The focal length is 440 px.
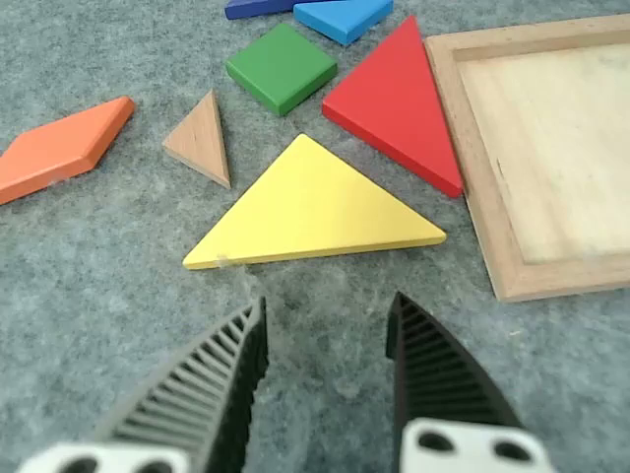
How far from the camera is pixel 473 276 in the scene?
0.157 meters

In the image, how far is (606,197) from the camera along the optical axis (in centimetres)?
16.4

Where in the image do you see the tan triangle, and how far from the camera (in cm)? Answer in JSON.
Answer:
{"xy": [202, 141], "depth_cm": 17.9}

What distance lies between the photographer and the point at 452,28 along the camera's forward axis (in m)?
0.198

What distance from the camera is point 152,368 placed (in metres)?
0.150

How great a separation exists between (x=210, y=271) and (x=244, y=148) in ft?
0.171

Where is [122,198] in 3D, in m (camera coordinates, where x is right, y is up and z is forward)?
(-0.074, 0.015, 0.172)

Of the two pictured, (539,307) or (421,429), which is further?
(539,307)

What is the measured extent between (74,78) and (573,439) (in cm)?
23.4

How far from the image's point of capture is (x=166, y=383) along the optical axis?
0.087m

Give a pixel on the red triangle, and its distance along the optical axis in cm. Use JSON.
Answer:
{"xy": [399, 103], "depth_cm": 17.7}

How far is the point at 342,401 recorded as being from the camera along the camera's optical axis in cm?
14.3

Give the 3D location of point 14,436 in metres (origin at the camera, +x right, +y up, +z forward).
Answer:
(-0.097, -0.064, 0.143)

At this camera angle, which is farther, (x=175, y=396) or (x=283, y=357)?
(x=283, y=357)

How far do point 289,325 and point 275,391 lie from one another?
0.071 ft

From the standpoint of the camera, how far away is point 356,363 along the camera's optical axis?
147mm

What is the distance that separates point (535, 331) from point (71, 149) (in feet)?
0.606

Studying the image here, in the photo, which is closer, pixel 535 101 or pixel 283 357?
pixel 283 357

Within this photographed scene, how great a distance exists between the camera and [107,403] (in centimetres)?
14.6

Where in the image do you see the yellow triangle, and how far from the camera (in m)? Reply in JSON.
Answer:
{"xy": [310, 211], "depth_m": 0.163}
